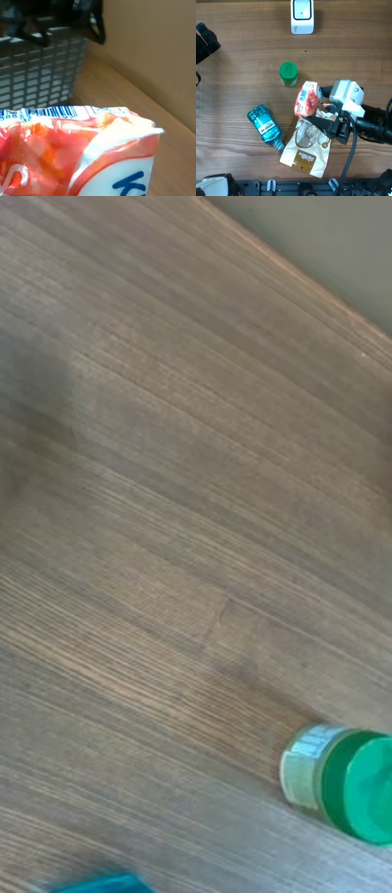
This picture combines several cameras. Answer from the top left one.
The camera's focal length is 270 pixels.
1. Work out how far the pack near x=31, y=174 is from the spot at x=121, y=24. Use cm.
Approximately 91.3 centimeters.
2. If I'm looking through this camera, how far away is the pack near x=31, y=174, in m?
Approximately 0.064 meters.
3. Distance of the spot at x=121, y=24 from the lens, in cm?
Approximately 93.3 centimeters.
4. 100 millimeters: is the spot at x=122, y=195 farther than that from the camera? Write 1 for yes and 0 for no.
0
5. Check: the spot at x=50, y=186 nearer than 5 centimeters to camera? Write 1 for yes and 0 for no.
0
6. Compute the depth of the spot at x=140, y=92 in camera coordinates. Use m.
Approximately 0.924 meters.
